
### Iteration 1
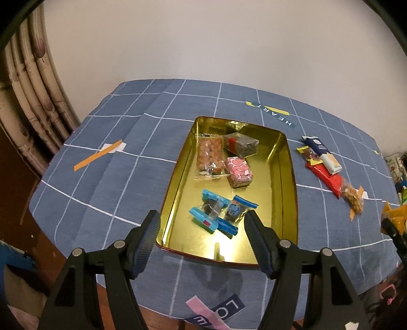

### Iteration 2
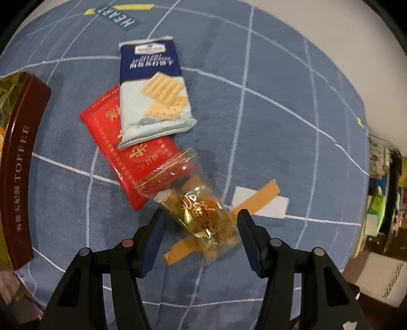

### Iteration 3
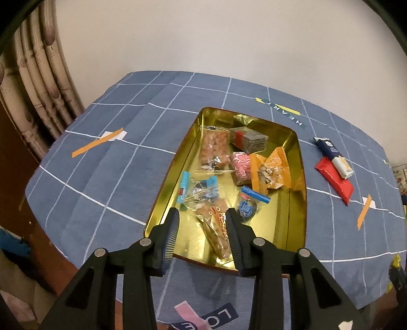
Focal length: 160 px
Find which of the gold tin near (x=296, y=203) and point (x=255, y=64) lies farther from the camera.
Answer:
Point (x=255, y=64) is more distant.
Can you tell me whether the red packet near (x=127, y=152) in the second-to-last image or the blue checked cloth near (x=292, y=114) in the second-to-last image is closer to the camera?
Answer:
It's the red packet.
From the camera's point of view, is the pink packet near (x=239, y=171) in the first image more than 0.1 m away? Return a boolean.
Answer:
true
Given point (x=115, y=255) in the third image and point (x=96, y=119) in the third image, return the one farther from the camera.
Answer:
I think point (x=96, y=119) in the third image.
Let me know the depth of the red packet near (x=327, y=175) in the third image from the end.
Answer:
Approximately 0.257 m.
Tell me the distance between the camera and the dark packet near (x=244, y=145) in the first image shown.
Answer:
0.249 m from the camera.
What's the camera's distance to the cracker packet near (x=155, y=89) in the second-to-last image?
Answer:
The cracker packet near (x=155, y=89) in the second-to-last image sits about 0.106 m away.
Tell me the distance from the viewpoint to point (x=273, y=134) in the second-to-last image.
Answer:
Roughly 0.157 m.
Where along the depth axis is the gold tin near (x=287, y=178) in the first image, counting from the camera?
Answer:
The camera is 0.233 m from the gold tin near (x=287, y=178) in the first image.
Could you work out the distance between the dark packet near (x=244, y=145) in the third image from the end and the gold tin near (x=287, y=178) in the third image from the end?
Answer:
Just about 0.092 m.
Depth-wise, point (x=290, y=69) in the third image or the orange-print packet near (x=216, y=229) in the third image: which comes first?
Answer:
Closer: the orange-print packet near (x=216, y=229) in the third image
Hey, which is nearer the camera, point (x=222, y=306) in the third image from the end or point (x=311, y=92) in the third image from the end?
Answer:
point (x=222, y=306) in the third image from the end
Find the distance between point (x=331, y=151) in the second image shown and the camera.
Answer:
Point (x=331, y=151) in the second image shown sits about 0.185 m away.
